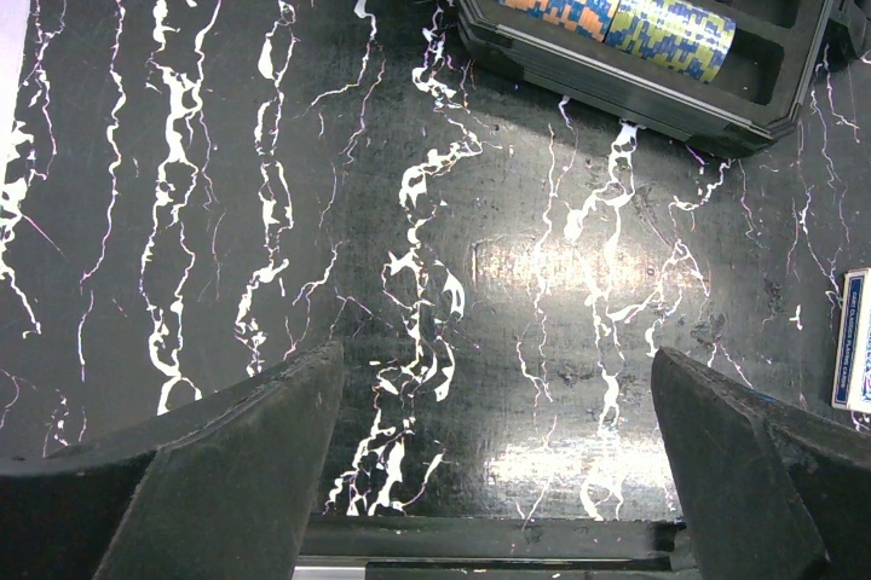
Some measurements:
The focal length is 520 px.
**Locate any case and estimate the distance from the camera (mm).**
x=629, y=85, 300 mm

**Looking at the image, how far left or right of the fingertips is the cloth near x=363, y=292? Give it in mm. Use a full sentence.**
I can't find the cloth in this picture.

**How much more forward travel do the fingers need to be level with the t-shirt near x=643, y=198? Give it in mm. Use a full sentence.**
This photo doesn't show any t-shirt.

